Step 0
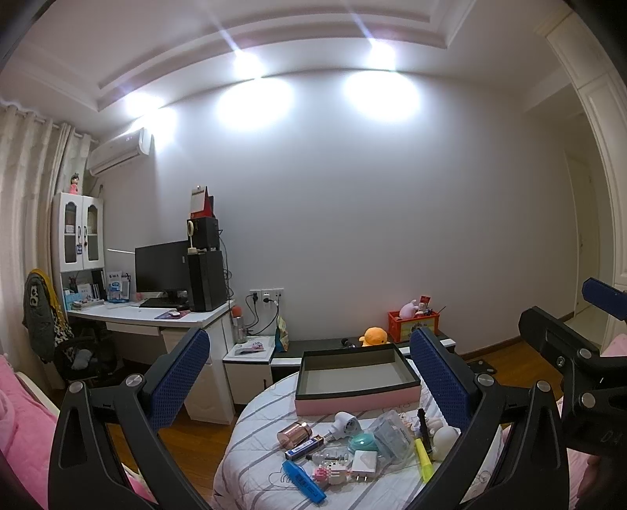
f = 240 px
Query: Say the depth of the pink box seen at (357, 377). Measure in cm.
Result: 59.4
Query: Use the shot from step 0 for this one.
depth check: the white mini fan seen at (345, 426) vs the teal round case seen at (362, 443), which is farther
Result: white mini fan
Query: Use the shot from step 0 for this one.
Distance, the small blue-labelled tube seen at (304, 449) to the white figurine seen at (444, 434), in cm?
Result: 24.3
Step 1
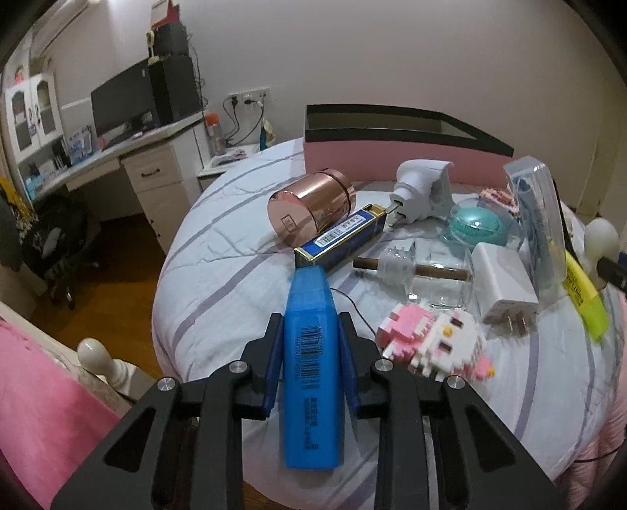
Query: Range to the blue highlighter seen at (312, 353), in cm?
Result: 9.5
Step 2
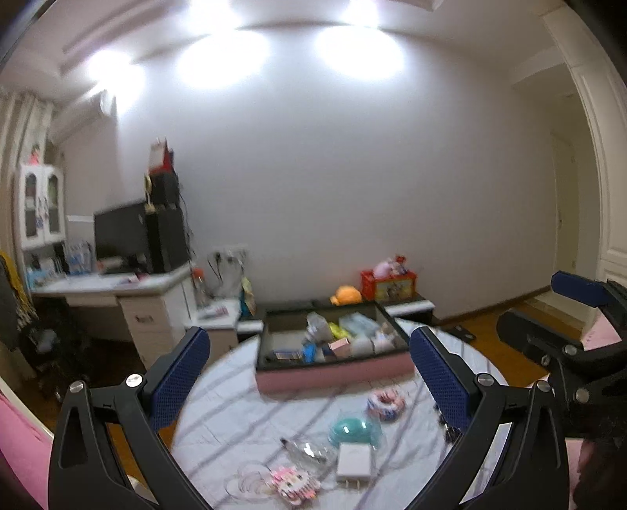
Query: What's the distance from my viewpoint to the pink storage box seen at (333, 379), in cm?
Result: 36.6
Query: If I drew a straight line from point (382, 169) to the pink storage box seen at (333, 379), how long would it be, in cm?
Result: 147.6
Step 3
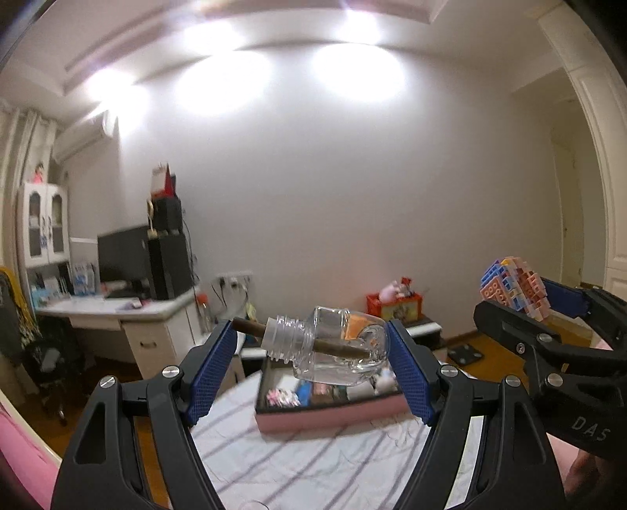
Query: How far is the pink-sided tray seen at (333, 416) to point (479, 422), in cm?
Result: 25.2
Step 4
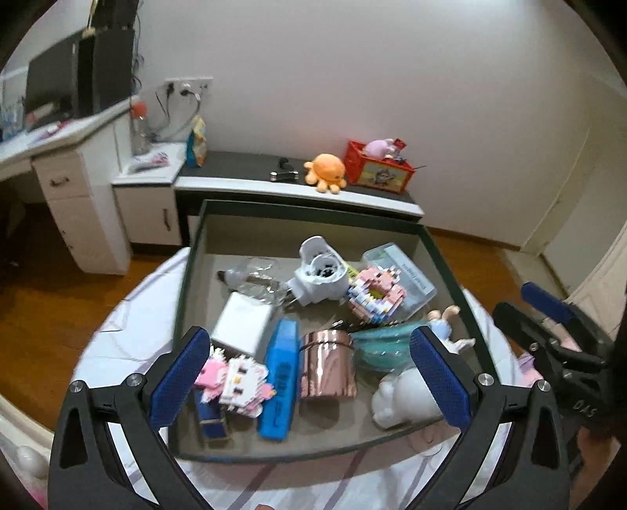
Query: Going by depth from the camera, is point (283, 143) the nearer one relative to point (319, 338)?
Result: No.
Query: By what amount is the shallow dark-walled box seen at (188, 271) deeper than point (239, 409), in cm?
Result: 4.6
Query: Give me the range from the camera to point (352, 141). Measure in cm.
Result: 115.6
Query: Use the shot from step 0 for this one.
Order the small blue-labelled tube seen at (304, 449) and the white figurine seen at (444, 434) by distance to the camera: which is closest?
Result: white figurine
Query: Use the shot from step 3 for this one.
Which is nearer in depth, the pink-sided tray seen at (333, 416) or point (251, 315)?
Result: pink-sided tray seen at (333, 416)
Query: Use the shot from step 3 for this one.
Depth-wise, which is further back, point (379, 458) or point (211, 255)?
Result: point (211, 255)
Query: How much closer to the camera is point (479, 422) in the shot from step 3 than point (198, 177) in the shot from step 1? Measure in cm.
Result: 82.6
